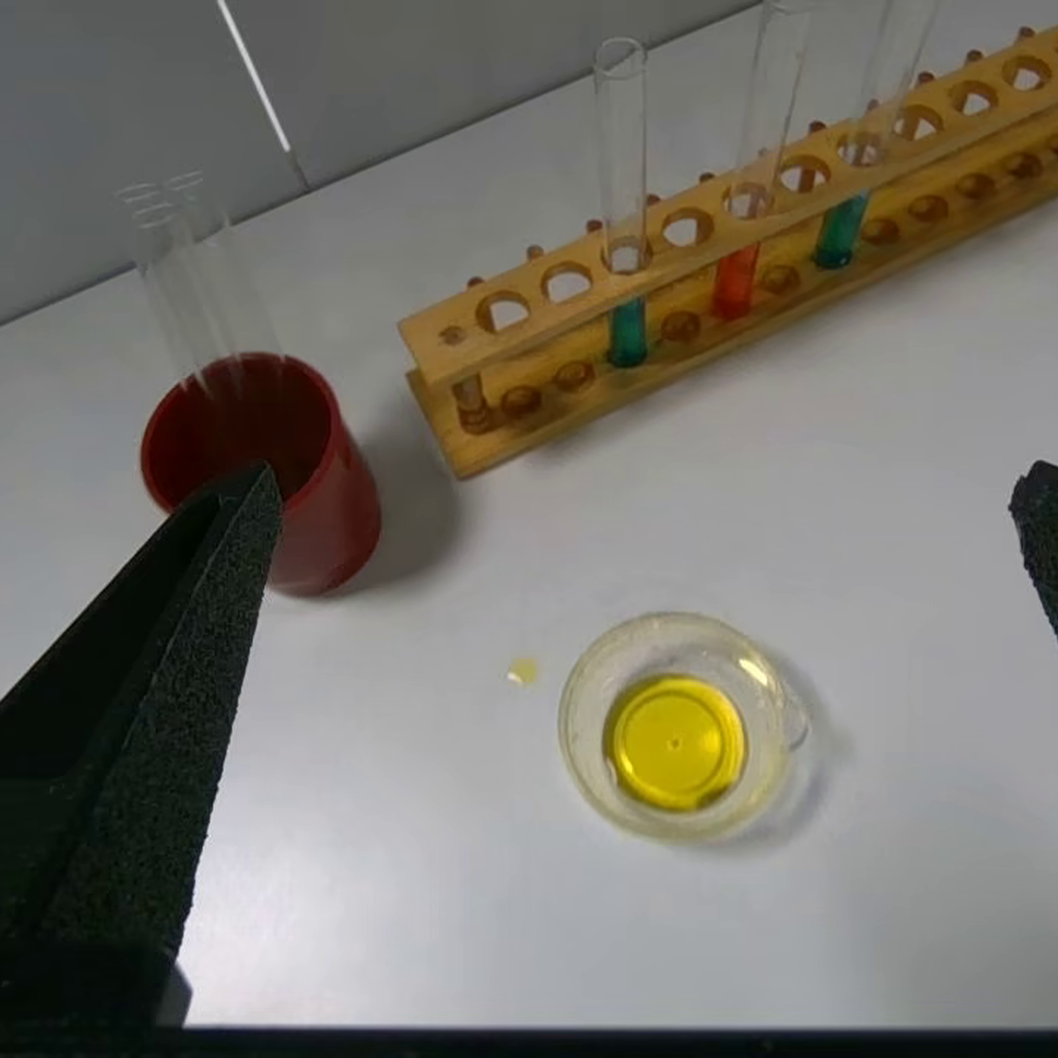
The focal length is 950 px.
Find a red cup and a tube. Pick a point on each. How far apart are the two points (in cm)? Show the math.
Red cup: pixel (256, 416), depth ~ 41.0 cm
Tube: pixel (882, 115), depth ~ 40.4 cm
Difference across the image ~ 29.9 cm
Depth difference = 41.0 - 40.4 = 0.6 cm
Total distance = sqrt(difference across the image**2 + depth difference**2) = sqrt(29.9**2 + 0.6**2) = 29.9 cm
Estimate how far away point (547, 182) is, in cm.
54.0
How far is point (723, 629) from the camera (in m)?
0.418
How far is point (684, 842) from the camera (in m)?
0.384
